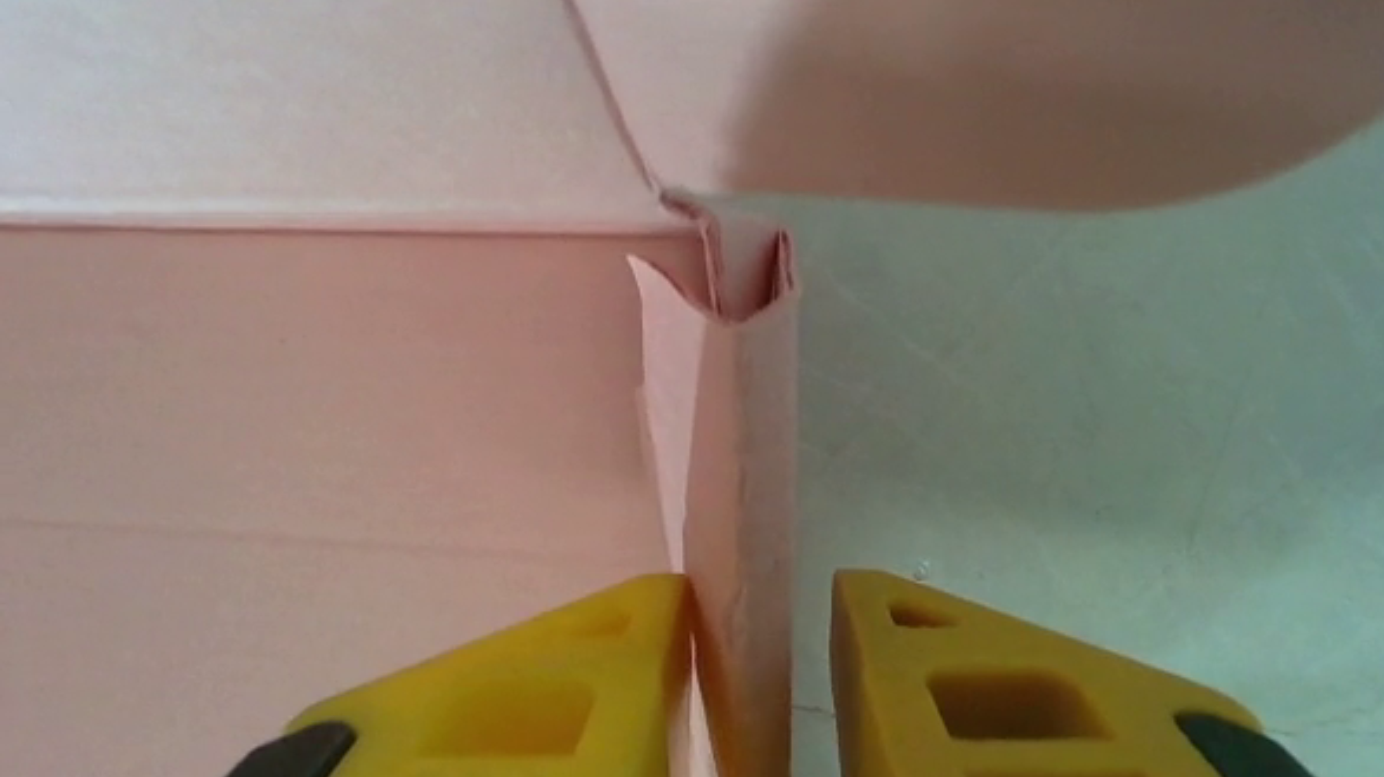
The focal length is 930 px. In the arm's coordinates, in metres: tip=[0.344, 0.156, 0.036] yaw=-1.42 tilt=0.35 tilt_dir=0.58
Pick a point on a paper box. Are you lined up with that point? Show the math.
Paper box: pixel (381, 367)
Where the gripper would land: (759, 624)
Offset right in the picture ≈ -0.052 m
Offset up in the picture ≈ 0.020 m
Picture right, in the arm's axes = (cos(yaw), sin(yaw)) = (cos(-1.42), sin(-1.42)) = (0.150, -0.989)
Picture up, in the arm's axes = (-sin(yaw), cos(yaw)) = (0.989, 0.150)
Move = offset right * picture right + offset up * picture up = -0.052 * (0.150, -0.989) + 0.020 * (0.989, 0.150) = (0.012, 0.054) m
Goal = tip + move = (0.344, 0.156) + (0.012, 0.054) = (0.356, 0.210) m
Length of the move = sqrt(0.012^2 + 0.054^2) = 0.055 m
Lined up (within 0.02 m)? 0.055 >= 0.02, so no
